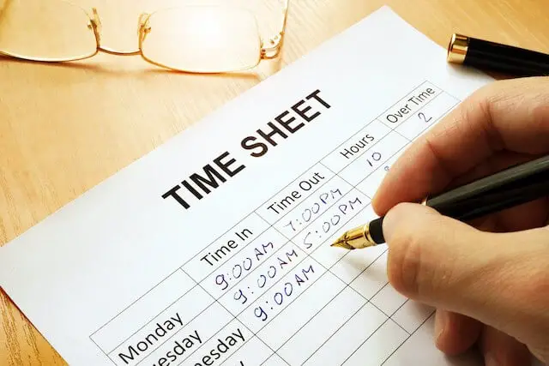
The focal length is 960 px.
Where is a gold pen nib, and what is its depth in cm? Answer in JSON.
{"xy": [355, 238], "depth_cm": 37.9}
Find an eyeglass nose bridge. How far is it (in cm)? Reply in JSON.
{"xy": [98, 37], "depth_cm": 44.5}
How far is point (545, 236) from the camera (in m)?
0.32
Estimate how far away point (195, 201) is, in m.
0.40
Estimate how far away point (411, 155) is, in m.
0.40
